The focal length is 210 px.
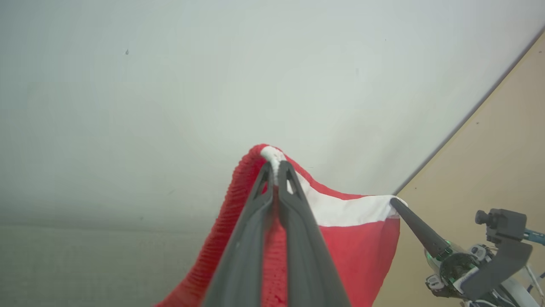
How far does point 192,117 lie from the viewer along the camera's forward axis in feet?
1.422

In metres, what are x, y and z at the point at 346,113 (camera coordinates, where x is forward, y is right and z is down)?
(0.643, 0.229, -0.149)

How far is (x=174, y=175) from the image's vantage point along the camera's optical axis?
48.4 centimetres

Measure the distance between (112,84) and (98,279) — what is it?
11.58 inches

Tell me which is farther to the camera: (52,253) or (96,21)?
(96,21)

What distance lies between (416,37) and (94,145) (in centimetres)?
84.3

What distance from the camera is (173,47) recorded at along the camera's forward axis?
34.8 cm

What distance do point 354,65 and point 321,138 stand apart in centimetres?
22.2

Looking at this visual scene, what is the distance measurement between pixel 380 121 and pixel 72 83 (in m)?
0.785

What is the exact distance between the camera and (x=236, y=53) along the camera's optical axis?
40.7 centimetres

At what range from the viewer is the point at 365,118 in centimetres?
67.7

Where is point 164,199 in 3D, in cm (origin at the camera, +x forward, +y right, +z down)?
(50.4, -26.9, 9.7)

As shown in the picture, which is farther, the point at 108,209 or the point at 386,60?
the point at 386,60

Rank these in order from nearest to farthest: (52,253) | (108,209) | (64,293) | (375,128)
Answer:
(64,293)
(52,253)
(108,209)
(375,128)

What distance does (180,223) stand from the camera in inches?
22.47

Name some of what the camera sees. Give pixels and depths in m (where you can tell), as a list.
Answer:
- garment (362, 247)
- pale wall (212, 85): 0.420 m

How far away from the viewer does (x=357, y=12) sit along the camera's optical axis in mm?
475

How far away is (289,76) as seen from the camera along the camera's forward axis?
1.630ft
